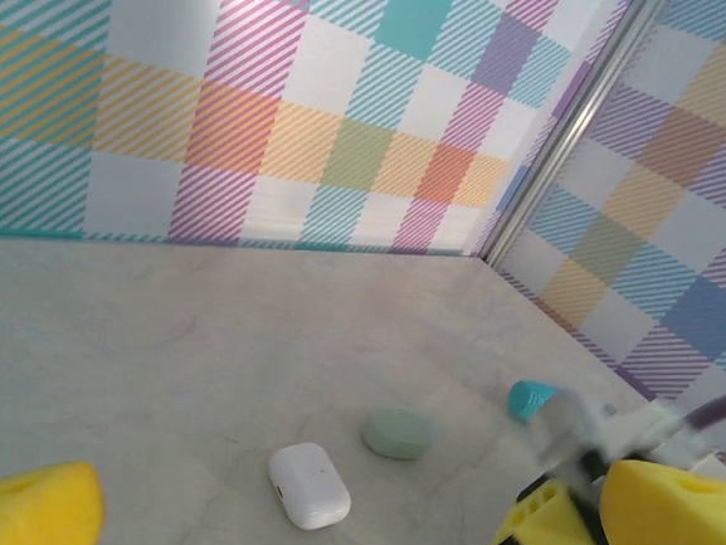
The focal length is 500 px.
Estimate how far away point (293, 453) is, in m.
0.338
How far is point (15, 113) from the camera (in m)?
0.409
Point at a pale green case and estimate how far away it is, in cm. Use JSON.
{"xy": [398, 432], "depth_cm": 40.5}
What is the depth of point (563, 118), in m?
0.806
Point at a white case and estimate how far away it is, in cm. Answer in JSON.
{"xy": [308, 485], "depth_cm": 32.1}
